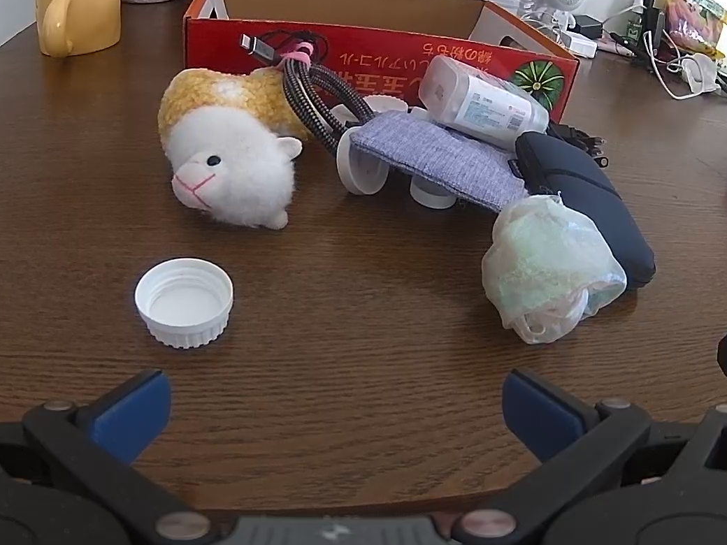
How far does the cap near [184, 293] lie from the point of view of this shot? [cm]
21.2
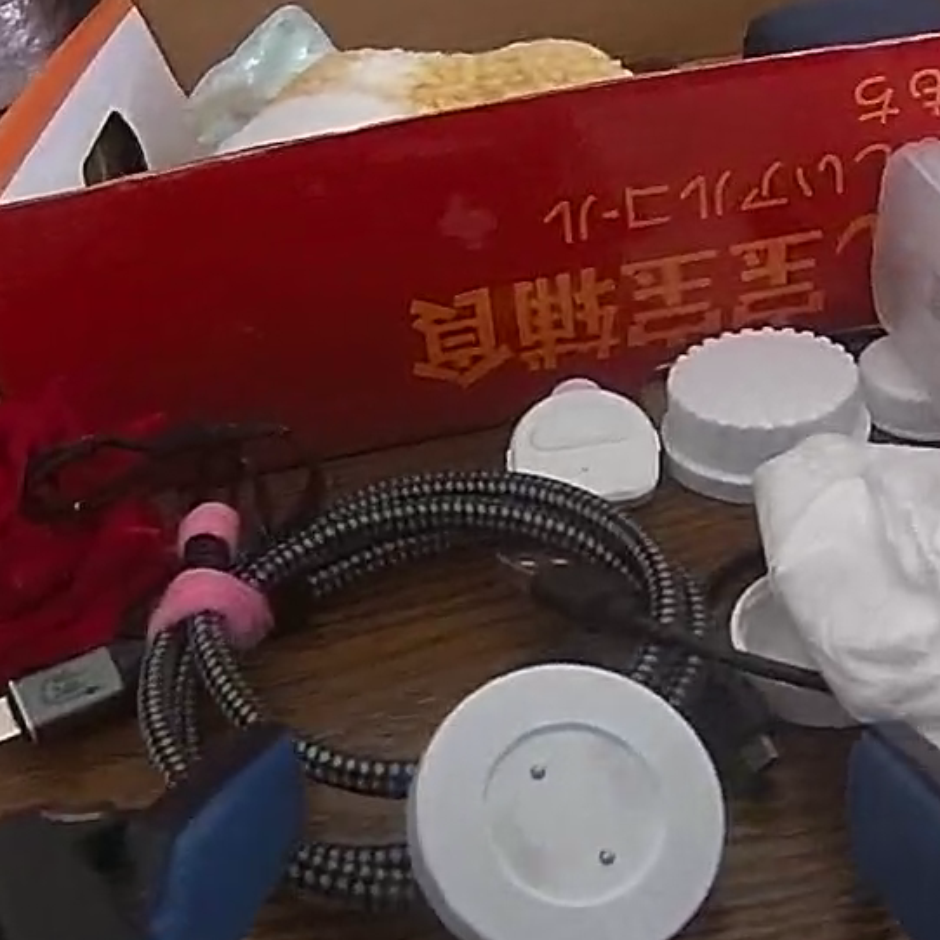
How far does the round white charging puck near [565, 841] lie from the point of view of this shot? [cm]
15.4
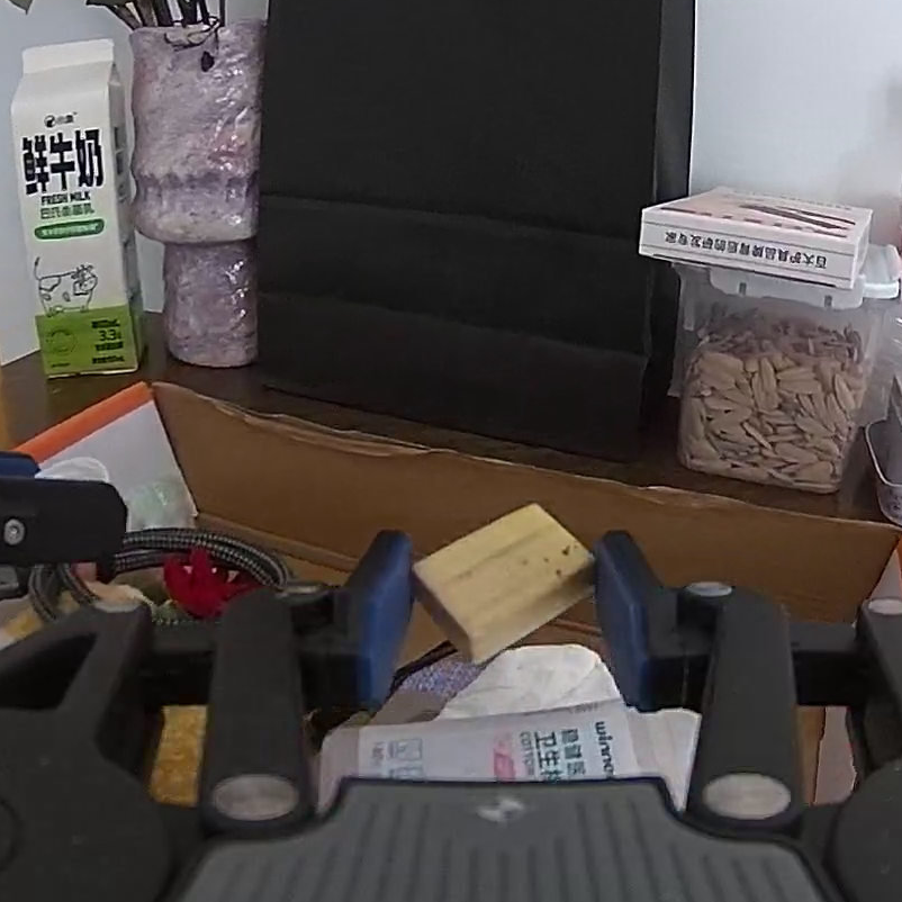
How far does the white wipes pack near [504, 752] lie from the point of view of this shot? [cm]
15.3
